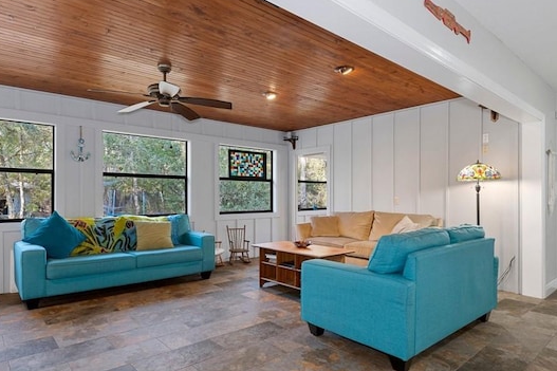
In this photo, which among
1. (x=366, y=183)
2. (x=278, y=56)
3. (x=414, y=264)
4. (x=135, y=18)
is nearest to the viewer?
(x=414, y=264)

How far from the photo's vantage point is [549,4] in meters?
2.59

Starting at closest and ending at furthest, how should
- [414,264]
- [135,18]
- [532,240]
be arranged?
[414,264] → [135,18] → [532,240]

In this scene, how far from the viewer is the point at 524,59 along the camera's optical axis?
11.6ft

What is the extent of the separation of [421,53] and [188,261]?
3994mm

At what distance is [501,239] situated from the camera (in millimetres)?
4459

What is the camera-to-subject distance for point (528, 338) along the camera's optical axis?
289 centimetres

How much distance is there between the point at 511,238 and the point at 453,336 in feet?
6.96

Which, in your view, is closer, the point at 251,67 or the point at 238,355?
the point at 238,355

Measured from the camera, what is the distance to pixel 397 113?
5567 millimetres

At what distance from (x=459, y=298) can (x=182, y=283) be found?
356 cm

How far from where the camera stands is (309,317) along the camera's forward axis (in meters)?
2.98

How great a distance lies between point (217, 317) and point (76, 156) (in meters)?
3.14

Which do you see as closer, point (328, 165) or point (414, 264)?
point (414, 264)

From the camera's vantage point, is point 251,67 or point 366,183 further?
point 366,183

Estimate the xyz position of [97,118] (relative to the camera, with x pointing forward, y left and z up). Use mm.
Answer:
(5185, 2583, 947)

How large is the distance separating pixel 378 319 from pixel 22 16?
3.46 m

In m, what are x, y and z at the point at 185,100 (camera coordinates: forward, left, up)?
(3.53, 0.91, 0.83)

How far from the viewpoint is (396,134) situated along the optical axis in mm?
5578

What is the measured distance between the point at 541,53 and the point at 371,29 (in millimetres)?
2632

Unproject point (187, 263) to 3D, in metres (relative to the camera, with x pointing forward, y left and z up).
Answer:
(4.95, 1.27, -1.10)

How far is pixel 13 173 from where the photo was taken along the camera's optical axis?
15.2 ft

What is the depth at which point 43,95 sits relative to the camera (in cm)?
479
